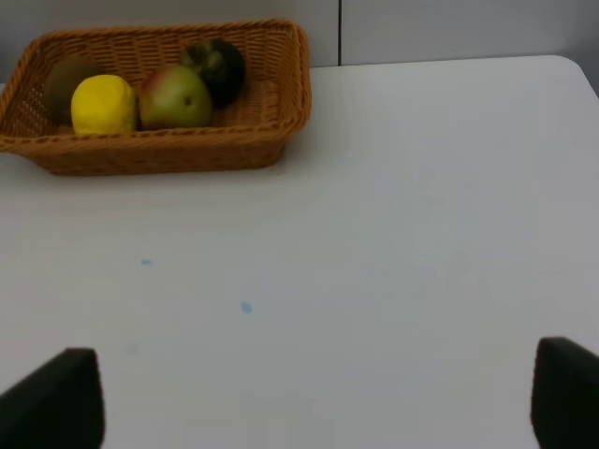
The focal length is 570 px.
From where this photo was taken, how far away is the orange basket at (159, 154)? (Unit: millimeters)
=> Maybe 524 millimeters.
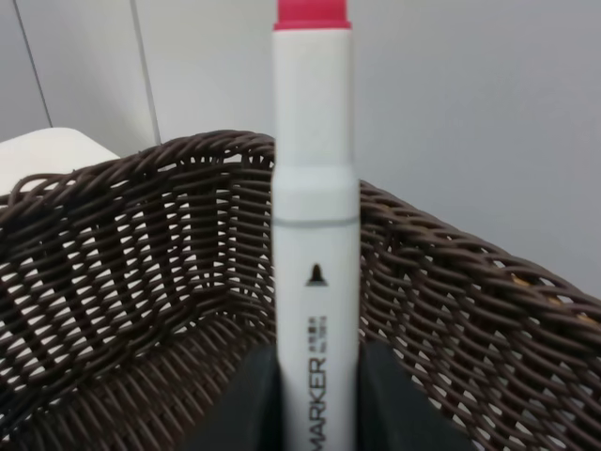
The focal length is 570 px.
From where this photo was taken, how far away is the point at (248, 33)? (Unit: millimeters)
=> Maybe 414 millimeters.
